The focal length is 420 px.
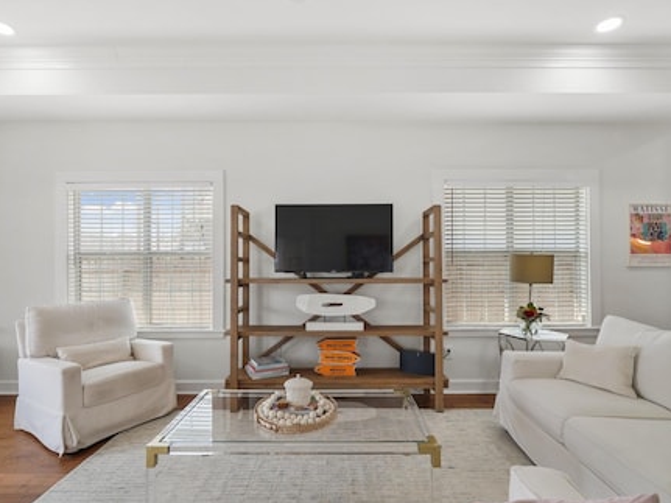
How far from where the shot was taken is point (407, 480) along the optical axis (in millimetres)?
2280

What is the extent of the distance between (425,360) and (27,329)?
117 inches

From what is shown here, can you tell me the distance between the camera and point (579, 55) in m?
3.08

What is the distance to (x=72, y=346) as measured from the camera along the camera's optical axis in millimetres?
3076

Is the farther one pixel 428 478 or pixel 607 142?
pixel 607 142

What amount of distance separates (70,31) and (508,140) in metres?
3.52

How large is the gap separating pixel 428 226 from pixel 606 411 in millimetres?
1869

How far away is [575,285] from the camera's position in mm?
3866

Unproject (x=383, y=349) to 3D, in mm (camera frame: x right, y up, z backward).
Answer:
(428, -873, -3753)

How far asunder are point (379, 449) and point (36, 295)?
346 cm

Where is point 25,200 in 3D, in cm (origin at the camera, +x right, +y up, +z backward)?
(-277, 46, -373)

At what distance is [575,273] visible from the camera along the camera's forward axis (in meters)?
3.87

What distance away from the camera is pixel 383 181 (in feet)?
12.4

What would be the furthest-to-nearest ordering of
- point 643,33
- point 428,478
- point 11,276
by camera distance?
point 11,276 → point 643,33 → point 428,478

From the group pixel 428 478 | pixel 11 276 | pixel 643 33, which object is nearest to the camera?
pixel 428 478

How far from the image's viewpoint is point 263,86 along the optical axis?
10.1ft

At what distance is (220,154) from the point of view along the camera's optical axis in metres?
3.75

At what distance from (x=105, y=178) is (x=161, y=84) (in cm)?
116

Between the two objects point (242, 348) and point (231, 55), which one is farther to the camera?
point (242, 348)

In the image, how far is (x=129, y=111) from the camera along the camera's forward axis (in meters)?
3.43

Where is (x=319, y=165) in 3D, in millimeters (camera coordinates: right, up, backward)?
(-140, 765, -3765)

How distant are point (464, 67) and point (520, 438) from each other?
2.52 m

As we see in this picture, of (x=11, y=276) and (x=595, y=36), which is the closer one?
(x=595, y=36)
